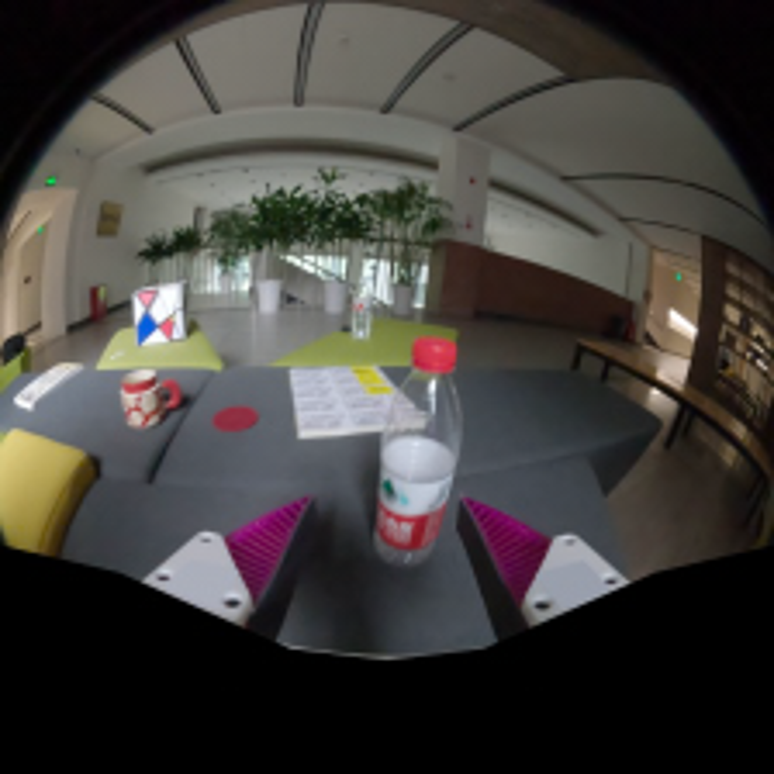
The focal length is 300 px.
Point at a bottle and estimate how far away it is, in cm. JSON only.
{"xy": [423, 433], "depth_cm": 22.9}
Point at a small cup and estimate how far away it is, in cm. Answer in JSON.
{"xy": [143, 402], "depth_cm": 41.0}
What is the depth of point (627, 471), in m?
0.77
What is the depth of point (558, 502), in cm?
38.8
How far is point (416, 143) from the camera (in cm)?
398.3
